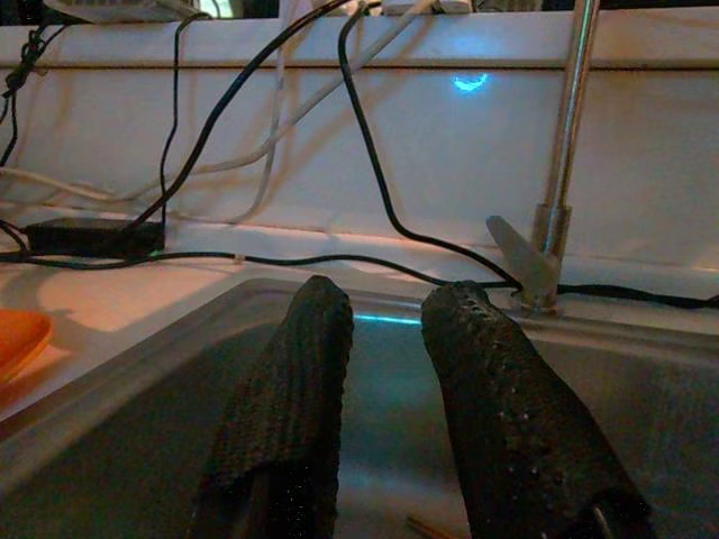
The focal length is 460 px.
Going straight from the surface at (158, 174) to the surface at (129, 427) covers 32 cm.
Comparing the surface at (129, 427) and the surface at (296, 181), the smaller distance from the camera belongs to the surface at (129, 427).
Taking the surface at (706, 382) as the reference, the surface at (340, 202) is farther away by 15 cm.
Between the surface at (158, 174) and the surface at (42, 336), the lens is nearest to the surface at (42, 336).
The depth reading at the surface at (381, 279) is 45 cm.
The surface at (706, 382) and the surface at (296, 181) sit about 38 cm from each other.
